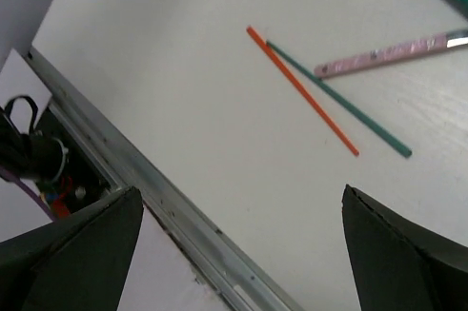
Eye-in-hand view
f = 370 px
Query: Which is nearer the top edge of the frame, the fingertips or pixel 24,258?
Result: the fingertips
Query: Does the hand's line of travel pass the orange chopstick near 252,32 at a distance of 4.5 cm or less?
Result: nope
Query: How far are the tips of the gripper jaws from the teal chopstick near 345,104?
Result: about 21.5 cm
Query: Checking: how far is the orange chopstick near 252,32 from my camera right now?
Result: about 40.7 cm
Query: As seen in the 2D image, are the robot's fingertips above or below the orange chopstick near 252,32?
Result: below
